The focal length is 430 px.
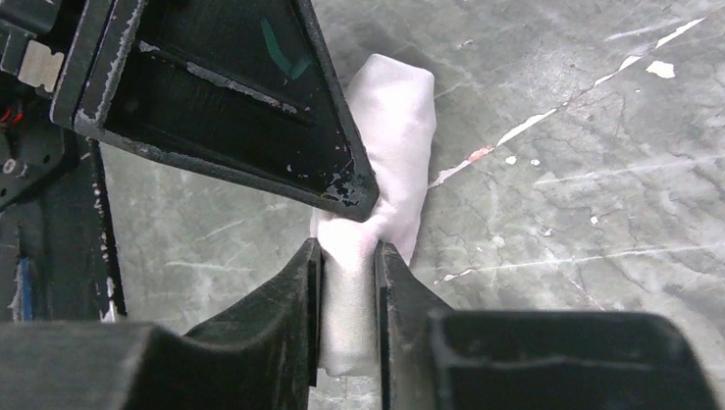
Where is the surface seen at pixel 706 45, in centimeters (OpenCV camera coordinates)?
(12.0, -5.6, 14.3)

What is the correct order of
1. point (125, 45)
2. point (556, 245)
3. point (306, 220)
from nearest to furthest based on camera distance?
point (125, 45) < point (556, 245) < point (306, 220)

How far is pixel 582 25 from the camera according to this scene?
0.536ft

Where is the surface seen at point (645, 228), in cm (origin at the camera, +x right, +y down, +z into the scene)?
(9.2, 0.7, 13.5)

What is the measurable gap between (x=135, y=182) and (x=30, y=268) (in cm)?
8.5

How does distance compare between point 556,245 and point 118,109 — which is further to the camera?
point 556,245

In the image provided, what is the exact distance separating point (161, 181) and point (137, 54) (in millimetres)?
150

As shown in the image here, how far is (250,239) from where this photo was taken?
19.8 cm

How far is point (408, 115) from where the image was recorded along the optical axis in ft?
0.493

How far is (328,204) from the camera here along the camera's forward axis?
0.132 meters

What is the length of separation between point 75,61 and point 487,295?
0.445 ft

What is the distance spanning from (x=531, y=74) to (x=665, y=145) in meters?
0.055

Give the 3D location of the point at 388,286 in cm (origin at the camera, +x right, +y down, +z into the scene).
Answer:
(0.6, 2.0, 10.2)

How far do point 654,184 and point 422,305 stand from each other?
101 mm

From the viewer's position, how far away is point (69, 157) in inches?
10.47

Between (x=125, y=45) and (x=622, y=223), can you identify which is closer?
(x=125, y=45)

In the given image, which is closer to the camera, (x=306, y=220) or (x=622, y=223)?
(x=622, y=223)

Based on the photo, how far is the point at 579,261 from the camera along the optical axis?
140 millimetres

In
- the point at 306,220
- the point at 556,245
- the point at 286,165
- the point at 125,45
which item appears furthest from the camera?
the point at 306,220

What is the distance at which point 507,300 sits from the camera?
5.75 inches

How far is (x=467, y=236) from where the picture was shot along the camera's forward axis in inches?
6.22

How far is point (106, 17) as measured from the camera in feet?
0.295

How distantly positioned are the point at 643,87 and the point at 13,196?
0.346 metres
